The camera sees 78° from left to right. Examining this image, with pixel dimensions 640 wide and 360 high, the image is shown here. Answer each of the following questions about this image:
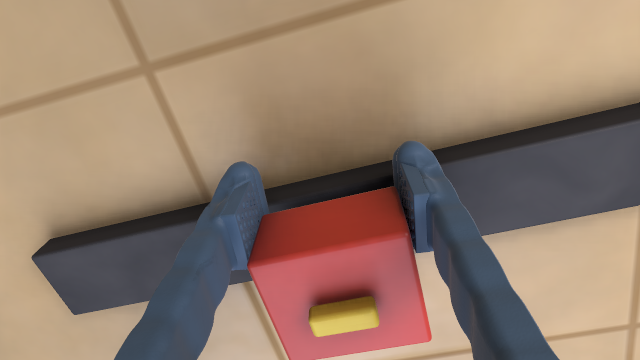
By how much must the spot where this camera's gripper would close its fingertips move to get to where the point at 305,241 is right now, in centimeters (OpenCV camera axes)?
(-0.9, 2.0, -3.1)

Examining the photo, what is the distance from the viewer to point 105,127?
0.20 meters

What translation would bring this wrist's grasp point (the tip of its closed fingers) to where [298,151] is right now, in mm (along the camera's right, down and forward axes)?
(-15, -17, 22)

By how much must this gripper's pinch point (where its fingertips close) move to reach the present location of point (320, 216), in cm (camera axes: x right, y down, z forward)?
(-0.4, 1.2, -1.8)

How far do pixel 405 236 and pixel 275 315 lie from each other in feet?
0.20

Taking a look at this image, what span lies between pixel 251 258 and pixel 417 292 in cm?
6.2

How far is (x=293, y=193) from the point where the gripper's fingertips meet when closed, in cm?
2.5

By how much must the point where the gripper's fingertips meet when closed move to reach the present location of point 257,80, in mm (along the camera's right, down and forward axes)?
(-33, -49, 6)

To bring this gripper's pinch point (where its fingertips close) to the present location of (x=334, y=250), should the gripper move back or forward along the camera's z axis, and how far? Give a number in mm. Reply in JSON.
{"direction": "back", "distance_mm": 38}

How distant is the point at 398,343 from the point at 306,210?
0.07 metres

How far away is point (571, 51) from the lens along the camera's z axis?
0.565ft

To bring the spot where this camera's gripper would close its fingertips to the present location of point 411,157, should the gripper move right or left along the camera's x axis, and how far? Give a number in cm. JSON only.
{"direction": "right", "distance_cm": 3.2}

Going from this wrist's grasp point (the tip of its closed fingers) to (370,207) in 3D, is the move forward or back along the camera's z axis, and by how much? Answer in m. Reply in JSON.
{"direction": "back", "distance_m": 0.022}

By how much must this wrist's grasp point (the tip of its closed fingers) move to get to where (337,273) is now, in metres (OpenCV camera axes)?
(0.002, 0.031, -0.033)

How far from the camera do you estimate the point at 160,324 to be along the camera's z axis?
101mm

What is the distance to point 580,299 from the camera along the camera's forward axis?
9.28 inches

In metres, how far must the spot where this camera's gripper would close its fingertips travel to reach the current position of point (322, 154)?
0.03

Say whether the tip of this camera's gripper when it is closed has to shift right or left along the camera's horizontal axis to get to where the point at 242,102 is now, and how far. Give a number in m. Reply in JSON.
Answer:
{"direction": "left", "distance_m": 0.041}

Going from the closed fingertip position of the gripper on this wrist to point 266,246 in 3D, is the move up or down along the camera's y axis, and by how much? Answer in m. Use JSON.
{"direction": "down", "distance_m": 0.022}

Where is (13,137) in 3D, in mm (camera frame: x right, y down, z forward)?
(-155, -22, 201)
